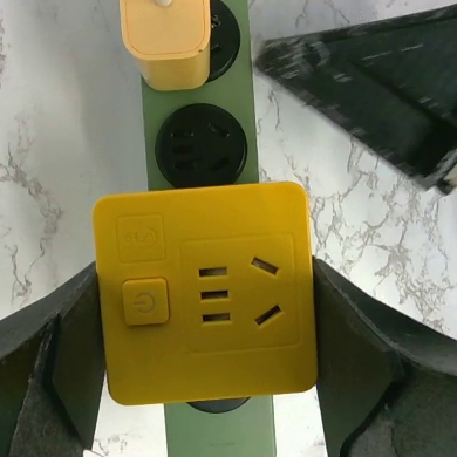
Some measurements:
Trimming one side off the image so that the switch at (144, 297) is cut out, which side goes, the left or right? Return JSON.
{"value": "left"}
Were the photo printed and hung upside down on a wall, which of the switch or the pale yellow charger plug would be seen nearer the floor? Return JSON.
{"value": "the pale yellow charger plug"}
